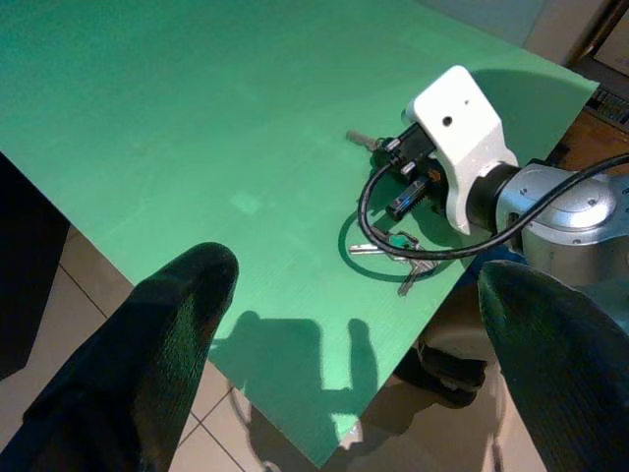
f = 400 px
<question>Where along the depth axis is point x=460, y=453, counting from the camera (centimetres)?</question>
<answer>74.2 centimetres</answer>
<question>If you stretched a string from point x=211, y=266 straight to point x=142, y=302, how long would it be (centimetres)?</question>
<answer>2.1 centimetres</answer>
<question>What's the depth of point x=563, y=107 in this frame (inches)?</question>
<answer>15.7 inches</answer>
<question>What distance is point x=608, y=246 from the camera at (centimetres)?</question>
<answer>21.0 centimetres</answer>
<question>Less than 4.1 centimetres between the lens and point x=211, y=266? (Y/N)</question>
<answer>N</answer>
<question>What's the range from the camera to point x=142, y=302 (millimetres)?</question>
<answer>71 millimetres</answer>
